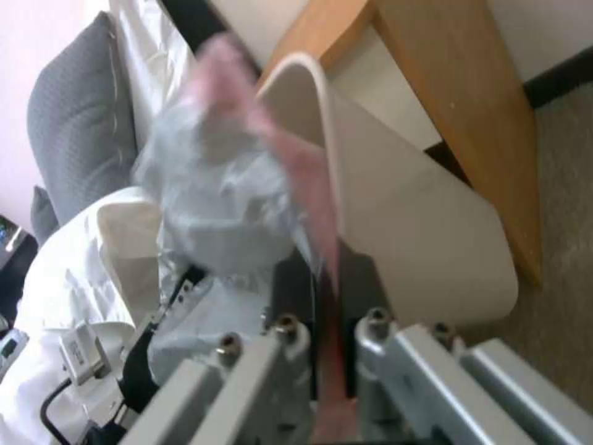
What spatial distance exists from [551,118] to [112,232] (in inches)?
31.06

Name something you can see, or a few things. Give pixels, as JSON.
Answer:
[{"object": "trash can", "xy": [401, 234]}]

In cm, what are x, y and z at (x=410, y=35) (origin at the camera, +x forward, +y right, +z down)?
(33.6, 12.7, -15.8)

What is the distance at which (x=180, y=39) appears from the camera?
27.47 inches

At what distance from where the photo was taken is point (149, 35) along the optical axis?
691mm

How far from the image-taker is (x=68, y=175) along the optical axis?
0.64 m

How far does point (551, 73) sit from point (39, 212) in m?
1.66

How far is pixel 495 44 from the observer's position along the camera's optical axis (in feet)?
1.78

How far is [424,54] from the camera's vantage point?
0.35 meters

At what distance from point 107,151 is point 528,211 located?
2.674ft

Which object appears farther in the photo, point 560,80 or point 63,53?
point 63,53

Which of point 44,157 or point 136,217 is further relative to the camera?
point 44,157

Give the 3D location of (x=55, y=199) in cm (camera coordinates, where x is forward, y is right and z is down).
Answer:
(68.0, -55.2, -3.9)

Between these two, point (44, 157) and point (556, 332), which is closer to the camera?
point (556, 332)

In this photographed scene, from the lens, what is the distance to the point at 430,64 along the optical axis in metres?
0.36

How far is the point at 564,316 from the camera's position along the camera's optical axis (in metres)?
0.44

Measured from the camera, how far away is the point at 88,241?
1.287 ft

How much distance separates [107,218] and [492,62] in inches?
25.06
